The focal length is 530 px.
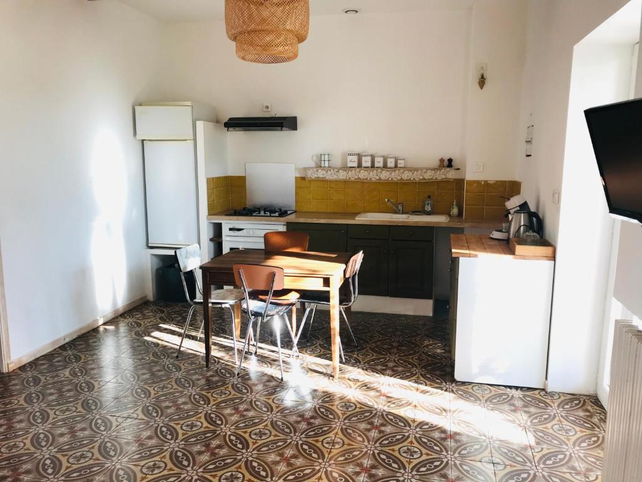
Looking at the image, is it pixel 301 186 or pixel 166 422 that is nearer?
pixel 166 422

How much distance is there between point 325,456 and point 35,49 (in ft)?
12.3

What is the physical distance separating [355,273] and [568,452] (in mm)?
1978

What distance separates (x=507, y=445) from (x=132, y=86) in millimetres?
4885

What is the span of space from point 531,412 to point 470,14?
399 centimetres

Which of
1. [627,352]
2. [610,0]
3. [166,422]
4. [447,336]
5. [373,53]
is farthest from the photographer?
[373,53]

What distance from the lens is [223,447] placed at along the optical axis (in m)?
3.04

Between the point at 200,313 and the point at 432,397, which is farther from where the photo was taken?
the point at 200,313

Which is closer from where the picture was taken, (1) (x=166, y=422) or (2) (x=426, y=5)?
(1) (x=166, y=422)

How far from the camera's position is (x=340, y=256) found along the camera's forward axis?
4.36m

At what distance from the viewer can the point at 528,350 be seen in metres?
3.74

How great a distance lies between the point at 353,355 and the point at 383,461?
1.51 meters

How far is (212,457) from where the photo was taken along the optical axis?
2.94 metres

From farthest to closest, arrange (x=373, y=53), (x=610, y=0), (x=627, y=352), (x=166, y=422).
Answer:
(x=373, y=53), (x=166, y=422), (x=610, y=0), (x=627, y=352)

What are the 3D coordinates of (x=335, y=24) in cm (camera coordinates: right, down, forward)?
(15, -235, 580)

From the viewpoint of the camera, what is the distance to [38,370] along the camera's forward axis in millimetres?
4086

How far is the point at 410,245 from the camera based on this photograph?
5363mm

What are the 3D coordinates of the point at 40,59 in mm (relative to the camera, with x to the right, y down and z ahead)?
(-2245, -1453, 4258)

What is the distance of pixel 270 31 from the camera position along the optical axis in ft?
10.3

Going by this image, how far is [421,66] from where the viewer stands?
570 centimetres

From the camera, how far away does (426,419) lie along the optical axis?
10.9 ft

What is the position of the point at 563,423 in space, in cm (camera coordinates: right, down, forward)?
(150, 113, 329)

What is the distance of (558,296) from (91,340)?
12.7 feet
